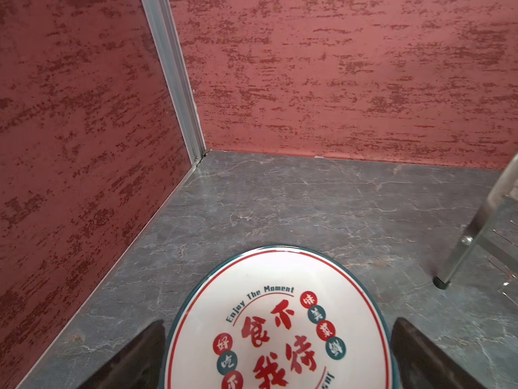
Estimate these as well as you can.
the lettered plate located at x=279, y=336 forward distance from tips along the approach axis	8.1 centimetres
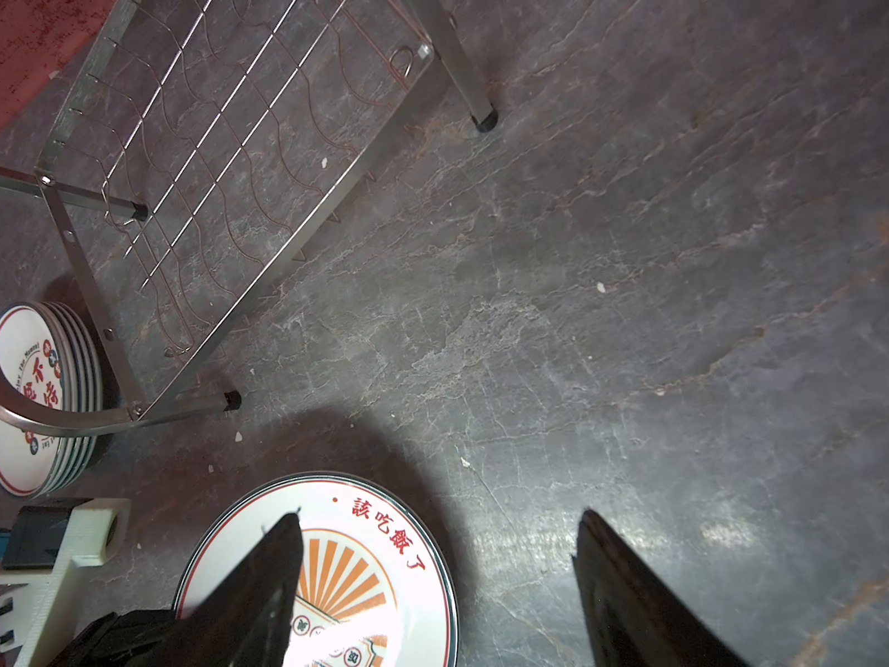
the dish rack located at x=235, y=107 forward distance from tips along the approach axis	33.9 centimetres
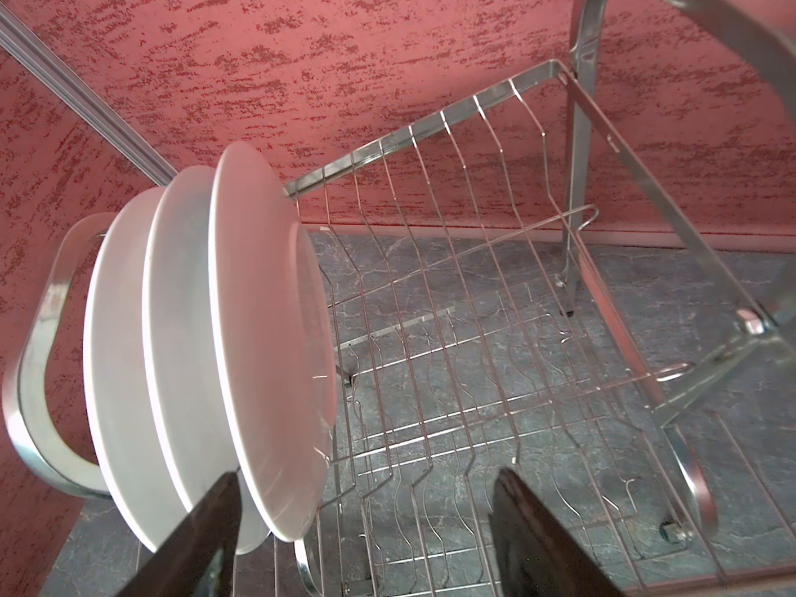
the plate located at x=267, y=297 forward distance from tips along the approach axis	6.8 centimetres
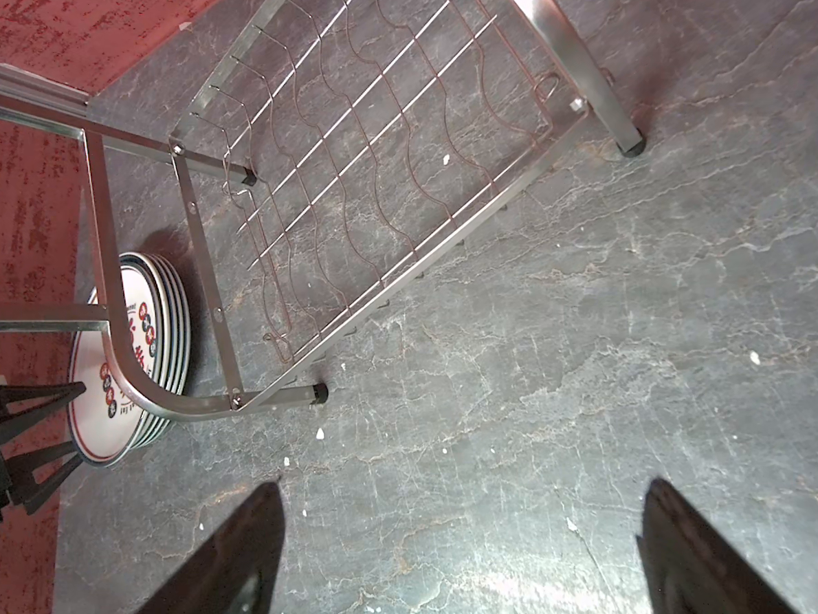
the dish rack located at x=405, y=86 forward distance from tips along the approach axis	34.7 centimetres
